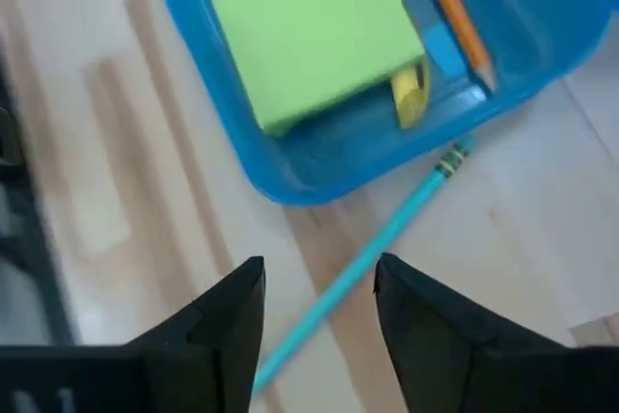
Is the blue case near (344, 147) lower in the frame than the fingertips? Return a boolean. false
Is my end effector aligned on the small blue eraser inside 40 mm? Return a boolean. false
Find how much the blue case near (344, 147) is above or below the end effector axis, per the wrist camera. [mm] 21 up
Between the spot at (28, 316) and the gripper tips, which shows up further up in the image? the gripper tips
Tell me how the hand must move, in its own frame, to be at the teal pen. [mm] 19 right / 32 down / 51 forward
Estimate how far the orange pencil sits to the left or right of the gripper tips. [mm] 73 right
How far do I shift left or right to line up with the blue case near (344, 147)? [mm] 17 right
